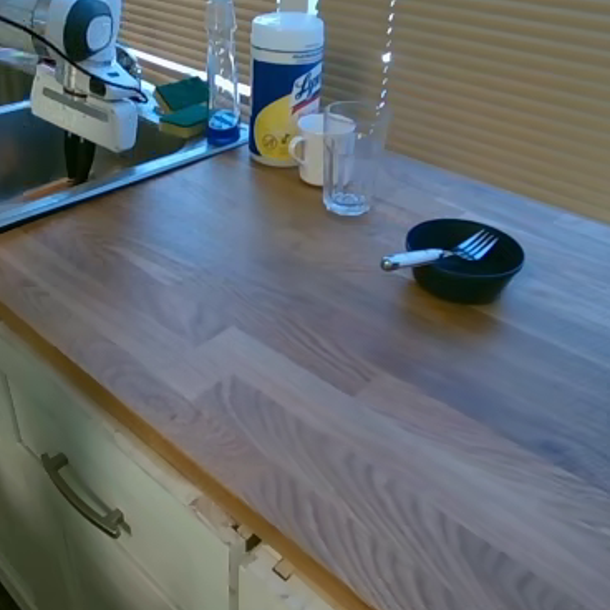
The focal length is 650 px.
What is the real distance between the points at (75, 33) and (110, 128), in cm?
16.4
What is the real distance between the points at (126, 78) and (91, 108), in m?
0.068
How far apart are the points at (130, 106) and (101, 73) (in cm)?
6.0
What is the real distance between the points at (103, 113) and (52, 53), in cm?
13.5
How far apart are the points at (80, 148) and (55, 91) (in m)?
0.092
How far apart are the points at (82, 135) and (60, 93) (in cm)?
7.2
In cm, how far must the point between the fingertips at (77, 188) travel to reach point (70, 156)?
5.5
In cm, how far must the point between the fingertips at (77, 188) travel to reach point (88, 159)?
5.9
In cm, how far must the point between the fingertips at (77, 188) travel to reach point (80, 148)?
7.7
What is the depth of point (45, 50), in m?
0.834
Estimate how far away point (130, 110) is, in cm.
94.7
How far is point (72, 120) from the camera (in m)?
0.993
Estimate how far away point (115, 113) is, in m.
0.927
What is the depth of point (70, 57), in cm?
83.5
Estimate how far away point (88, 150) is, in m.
1.014
